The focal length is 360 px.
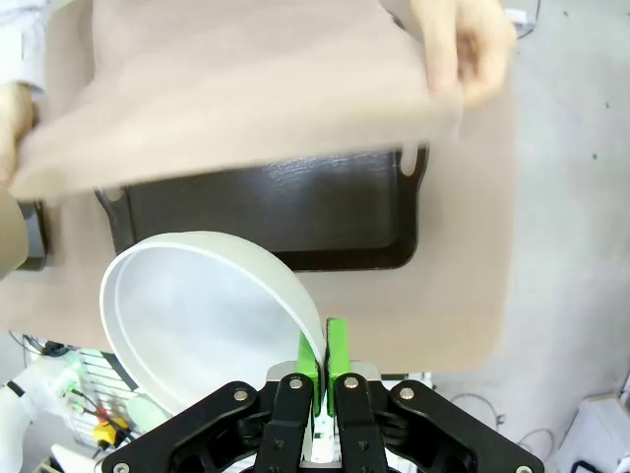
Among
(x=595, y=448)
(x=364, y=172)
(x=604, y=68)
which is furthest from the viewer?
(x=595, y=448)

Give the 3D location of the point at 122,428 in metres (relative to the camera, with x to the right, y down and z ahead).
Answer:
(-0.506, 0.479, 0.754)

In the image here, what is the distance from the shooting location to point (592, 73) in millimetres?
1038

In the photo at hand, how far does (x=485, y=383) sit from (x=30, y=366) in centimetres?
176.4

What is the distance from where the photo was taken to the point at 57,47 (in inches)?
15.64

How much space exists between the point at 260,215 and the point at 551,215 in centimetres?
130.2

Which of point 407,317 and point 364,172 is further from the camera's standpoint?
point 407,317

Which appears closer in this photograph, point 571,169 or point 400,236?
point 400,236

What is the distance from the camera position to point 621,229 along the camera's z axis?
1187 millimetres

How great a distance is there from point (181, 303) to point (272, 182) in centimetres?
26.7

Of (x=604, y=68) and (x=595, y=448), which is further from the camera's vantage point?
(x=595, y=448)

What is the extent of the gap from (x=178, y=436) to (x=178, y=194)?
0.391m

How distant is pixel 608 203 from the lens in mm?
1172

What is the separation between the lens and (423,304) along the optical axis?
0.433m

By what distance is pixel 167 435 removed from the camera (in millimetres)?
82

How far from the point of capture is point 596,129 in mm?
1102

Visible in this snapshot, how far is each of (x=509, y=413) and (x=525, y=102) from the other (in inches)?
57.43

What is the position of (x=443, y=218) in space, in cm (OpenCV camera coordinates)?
(14.8, -3.0, 40.1)

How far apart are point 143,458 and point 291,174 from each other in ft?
1.178

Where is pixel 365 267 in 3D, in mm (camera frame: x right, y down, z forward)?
(55, 26, 402)

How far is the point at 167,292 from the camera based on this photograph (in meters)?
0.160

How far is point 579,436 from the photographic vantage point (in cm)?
135.7

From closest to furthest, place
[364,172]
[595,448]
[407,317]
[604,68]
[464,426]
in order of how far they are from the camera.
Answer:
[464,426], [364,172], [407,317], [604,68], [595,448]
